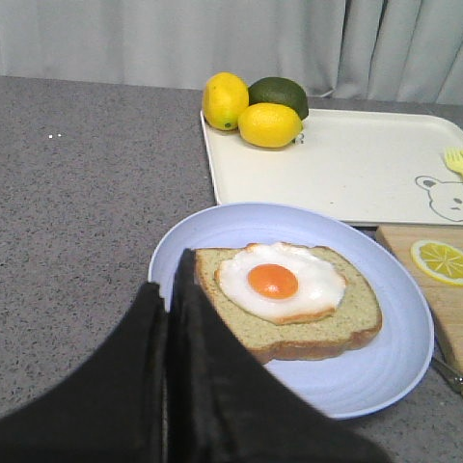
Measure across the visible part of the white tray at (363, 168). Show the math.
Real size ≈ 30.9 cm
Opposite edges: (210, 167), (445, 167)
Apparent size = 445 - 210 = 235 px
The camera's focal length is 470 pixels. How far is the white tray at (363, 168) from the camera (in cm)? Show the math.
Depth = focal length * real size / apparent size = 470 * 30.9 / 235 = 61.8 cm
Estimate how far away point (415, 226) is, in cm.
49.7
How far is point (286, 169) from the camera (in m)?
0.588
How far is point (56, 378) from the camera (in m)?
0.339
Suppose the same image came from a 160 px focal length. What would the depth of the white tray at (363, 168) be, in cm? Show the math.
Depth = focal length * real size / apparent size = 160 * 30.9 / 235 = 21.0 cm
